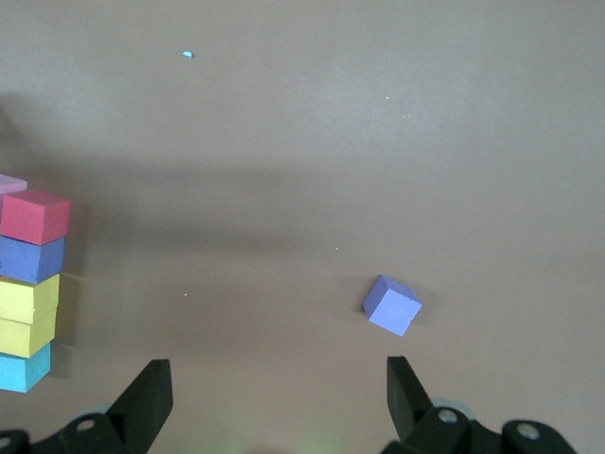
Is the purple block at [391, 305] too wide relative to a 10 centimetres gripper opening?
(a) No (b) Yes
a
Taking the purple block at [391, 305] as the fixed target, in which direction, right or left, must the light blue block at [28, 262] travel within the frame?
(a) left (b) right
b
Would a person carrying the red block at [34, 215] over to the purple block at [391, 305] have to move it toward the right or the left side of the photo?
(a) left (b) right
b
To get to the red block at [34, 215], what vertical direction in the photo does the purple block at [391, 305] need to move in?
(a) down (b) up
b
